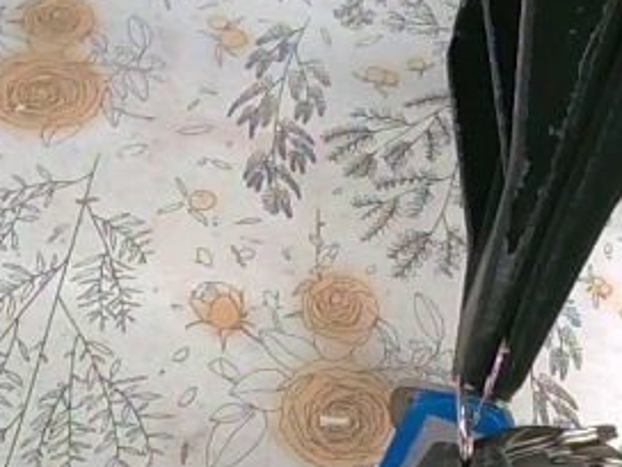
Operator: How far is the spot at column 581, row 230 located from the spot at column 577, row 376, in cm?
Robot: I'd say 16.4 centimeters.
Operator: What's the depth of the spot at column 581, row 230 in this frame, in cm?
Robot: About 14.1 centimeters from the camera.
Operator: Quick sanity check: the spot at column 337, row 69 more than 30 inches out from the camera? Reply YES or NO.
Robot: NO.
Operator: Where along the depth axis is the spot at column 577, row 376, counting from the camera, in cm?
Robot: Estimated at 29.1 centimeters.
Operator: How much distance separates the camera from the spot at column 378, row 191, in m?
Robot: Around 0.339 meters.
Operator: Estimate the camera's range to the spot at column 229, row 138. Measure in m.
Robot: The depth is 0.351 meters.
